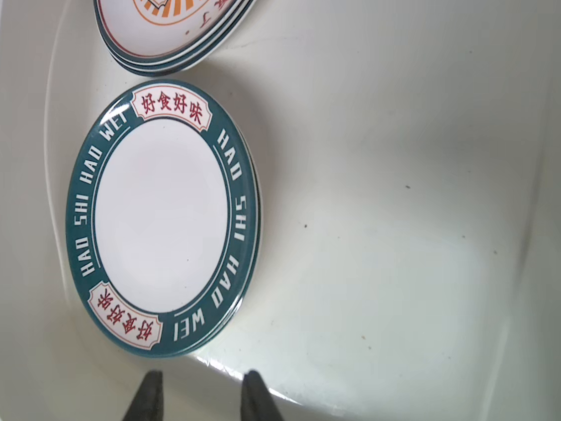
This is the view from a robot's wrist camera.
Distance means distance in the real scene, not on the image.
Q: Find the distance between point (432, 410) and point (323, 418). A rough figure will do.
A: I get 6 centimeters.
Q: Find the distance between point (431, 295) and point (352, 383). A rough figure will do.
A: I get 6 centimeters.
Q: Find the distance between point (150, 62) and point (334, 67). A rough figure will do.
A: I get 13 centimeters.
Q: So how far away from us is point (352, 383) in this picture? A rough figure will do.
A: Its depth is about 20 centimeters.
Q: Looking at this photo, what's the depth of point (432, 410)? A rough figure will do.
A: It's about 18 centimeters away.
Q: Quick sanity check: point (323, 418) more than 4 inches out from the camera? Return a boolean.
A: true
